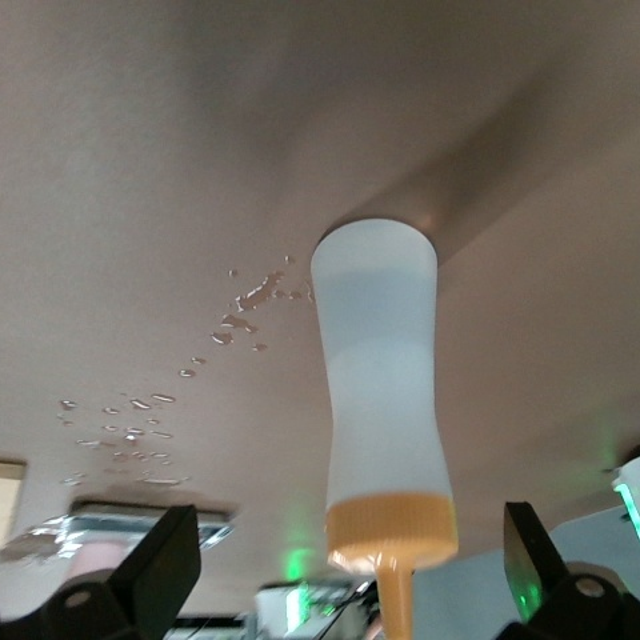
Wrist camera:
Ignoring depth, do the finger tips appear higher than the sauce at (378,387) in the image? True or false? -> False
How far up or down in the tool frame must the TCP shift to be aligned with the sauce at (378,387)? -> Up by 2.3 cm
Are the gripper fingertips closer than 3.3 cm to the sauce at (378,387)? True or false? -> False
